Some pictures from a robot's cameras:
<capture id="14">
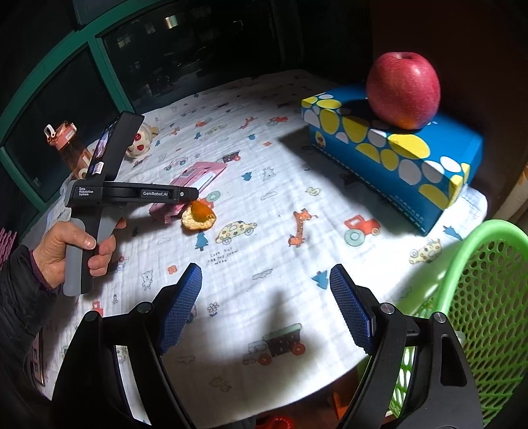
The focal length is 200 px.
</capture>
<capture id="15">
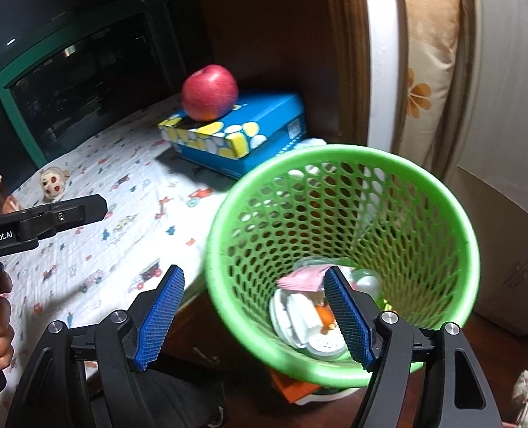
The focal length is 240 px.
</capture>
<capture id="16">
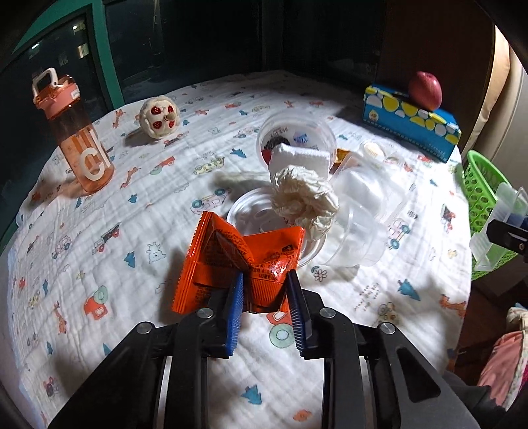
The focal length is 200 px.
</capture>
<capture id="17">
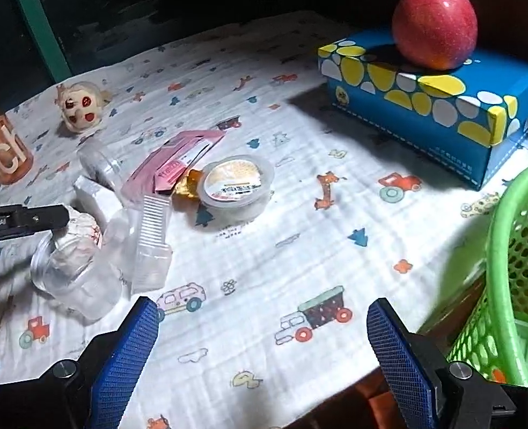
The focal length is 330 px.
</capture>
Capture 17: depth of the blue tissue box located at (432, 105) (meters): 0.25
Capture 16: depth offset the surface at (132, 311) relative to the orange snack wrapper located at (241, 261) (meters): 0.03
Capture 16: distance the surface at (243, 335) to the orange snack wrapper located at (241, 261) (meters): 0.07
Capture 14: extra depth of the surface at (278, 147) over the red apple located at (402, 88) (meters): 0.20
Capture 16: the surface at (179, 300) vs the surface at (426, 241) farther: surface at (426, 241)
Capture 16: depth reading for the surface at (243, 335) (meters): 0.15
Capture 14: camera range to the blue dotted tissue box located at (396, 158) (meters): 0.16
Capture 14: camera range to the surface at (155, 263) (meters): 0.23
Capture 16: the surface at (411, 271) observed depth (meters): 0.17
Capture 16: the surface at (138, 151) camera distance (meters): 0.32
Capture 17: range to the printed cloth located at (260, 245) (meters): 0.28
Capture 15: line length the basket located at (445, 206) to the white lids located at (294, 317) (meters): 0.23
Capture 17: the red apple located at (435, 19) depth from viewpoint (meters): 0.21
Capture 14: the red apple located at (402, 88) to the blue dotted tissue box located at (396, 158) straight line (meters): 0.07
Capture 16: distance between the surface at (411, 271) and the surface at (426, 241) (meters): 0.05
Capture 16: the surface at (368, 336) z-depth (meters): 0.07
